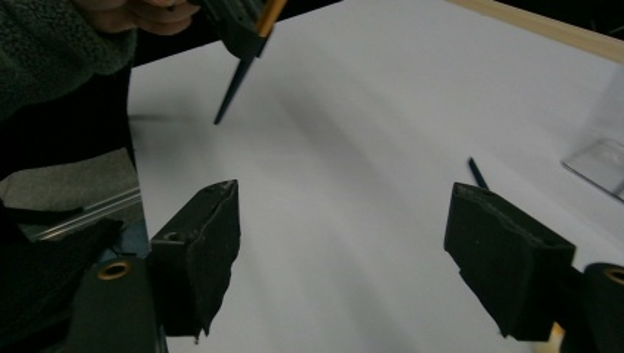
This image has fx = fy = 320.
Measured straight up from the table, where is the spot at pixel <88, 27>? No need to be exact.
approximately 5 in
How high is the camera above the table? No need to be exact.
approximately 8 in
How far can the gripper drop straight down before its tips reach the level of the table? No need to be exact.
approximately 5 in
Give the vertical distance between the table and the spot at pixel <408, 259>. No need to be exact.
approximately 0 in
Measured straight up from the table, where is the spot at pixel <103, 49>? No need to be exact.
approximately 5 in
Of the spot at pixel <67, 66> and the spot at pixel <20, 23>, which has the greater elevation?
the spot at pixel <20, 23>
